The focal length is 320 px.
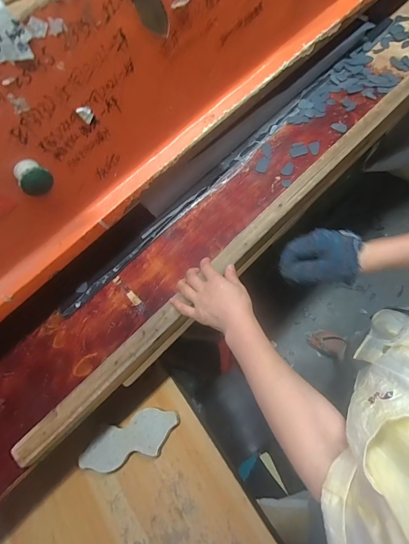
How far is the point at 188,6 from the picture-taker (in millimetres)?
384

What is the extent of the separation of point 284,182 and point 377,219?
3.471ft

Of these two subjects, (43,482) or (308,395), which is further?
(43,482)

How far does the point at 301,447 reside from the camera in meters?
0.30

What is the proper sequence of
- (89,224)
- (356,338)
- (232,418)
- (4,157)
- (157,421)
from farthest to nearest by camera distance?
(356,338)
(232,418)
(157,421)
(89,224)
(4,157)

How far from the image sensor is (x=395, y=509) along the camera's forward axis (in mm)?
200

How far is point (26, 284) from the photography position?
493 millimetres

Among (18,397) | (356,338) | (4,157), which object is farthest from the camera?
(356,338)

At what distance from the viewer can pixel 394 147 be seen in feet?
3.71

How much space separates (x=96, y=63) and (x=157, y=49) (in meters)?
0.08

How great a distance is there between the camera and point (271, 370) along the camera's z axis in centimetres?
36.9

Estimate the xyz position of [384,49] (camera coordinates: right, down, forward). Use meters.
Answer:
(0.380, -0.468, 0.610)

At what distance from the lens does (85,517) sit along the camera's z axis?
0.62 metres

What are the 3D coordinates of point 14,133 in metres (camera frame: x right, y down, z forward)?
(-0.204, -0.152, 0.368)

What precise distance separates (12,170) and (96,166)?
0.10 meters

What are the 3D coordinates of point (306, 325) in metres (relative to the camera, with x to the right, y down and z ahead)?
(0.445, 0.228, 1.312)

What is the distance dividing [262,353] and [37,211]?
34.8 centimetres

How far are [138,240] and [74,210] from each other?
0.446 feet

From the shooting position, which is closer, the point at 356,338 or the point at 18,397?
the point at 18,397

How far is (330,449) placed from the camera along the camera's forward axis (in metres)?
0.29

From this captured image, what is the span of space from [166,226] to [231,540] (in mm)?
550

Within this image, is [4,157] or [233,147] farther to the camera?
[233,147]

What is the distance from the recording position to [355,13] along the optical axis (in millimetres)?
545
